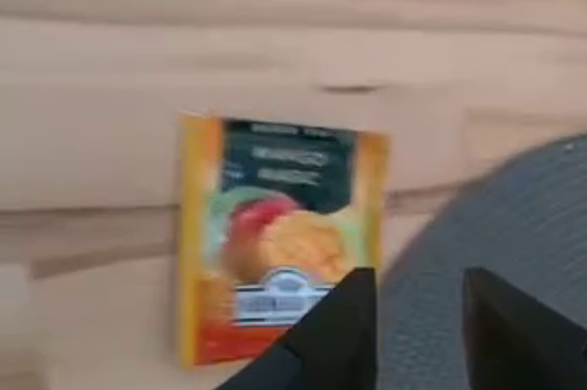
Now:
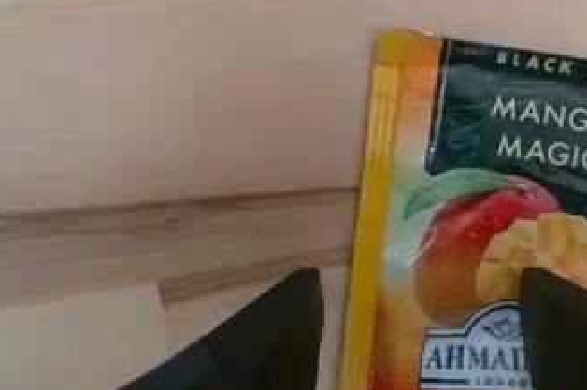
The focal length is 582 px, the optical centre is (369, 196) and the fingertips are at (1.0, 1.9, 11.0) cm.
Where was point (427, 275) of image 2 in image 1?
[229, 253]
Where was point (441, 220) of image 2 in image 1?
[232, 219]
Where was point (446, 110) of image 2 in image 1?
[225, 155]
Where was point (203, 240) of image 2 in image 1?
[60, 236]
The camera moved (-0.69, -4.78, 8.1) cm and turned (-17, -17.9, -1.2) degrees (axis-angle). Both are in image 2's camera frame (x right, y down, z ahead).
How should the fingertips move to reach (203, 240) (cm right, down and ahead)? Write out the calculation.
In image 1: (60, 236)
Lens distortion: small
Corrected for the turn = (60, 236) rotated by (17, 17.9, 1.2) degrees = (263, 60)
Parallax in y = 60 - 240 = -180 px
Pixels from centre = 60 - 196 = -136 px
Depth = (focal length × move down - pixels from centre × move ahead) / parallax = (582 × (-4.78) - (-136) × 8.1) / (-180) = (-2781.96 - (-1101.6)) / (-180) = -1680.36 / (-180) = 9.3 cm
Right of the camera = (x - centre x) × depth / focal length = (203 - 369) × 9.3 / 582 = -2.7 cm
Down from the camera = (y - centre y) × depth / focal length = (240 - 196) × 9.3 / 582 = 0.7 cm
Offset = (right, down, depth) - fingertips = (-2.7, 0.7, 9.3) - (1.0, 1.9, 11.0) = (-3.7, -1.2, -1.7) cm
Is that point where the fingertips would close? maybe
